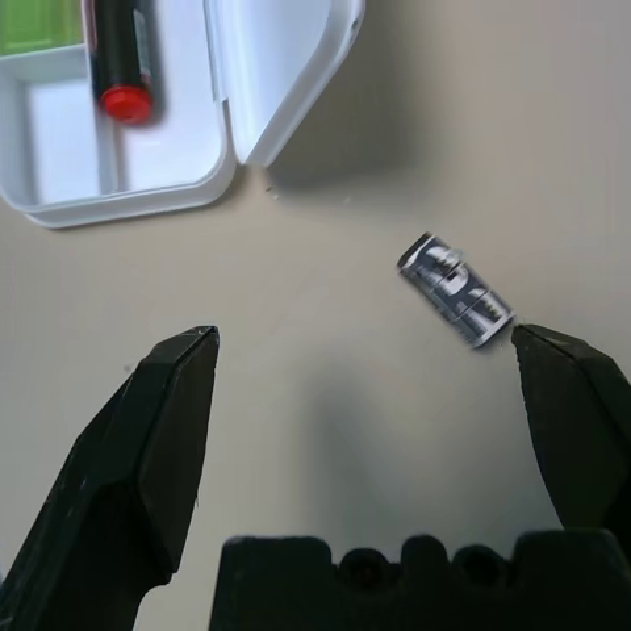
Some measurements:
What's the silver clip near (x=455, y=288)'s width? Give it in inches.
Maybe 0.7 in.
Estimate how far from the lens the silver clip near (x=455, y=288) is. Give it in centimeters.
Approximately 18.1 cm.
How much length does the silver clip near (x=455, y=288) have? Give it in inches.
Probably 1.7 in.
